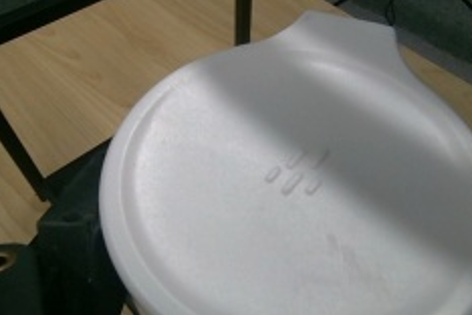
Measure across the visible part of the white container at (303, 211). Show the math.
Physical size ≈ 5.2 cm
Edges: (134, 298), (468, 131)
Size in pixels = sqrt((468 - 134)^2 + (298 - 131)^2) = 373 px
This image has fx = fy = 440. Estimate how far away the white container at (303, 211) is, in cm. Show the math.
Distance = focal length * physical size / size in pixels = 440 * 5.2 / 373 = 6.1 cm
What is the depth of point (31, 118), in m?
0.366
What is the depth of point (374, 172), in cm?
6.1
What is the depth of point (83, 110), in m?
0.372
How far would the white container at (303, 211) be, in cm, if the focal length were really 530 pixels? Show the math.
Distance = focal length * physical size / size in pixels = 530 * 5.2 / 373 = 7.4 cm
